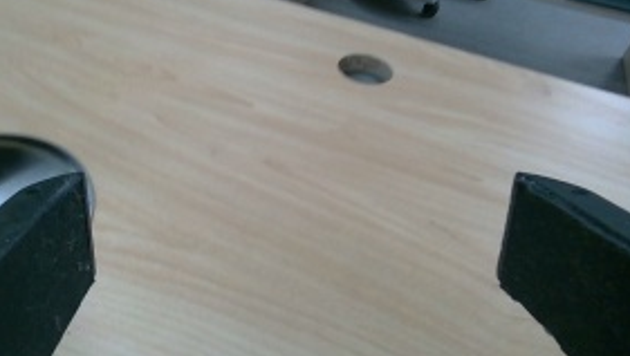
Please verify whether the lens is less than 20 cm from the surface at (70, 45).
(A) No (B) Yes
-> A
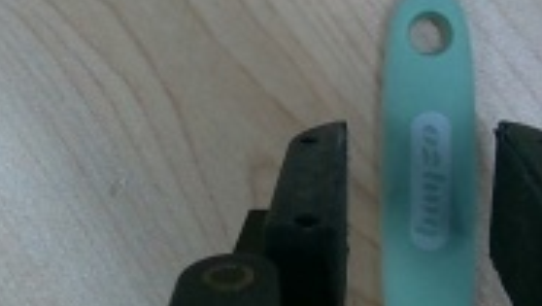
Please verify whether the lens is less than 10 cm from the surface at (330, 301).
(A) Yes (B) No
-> A
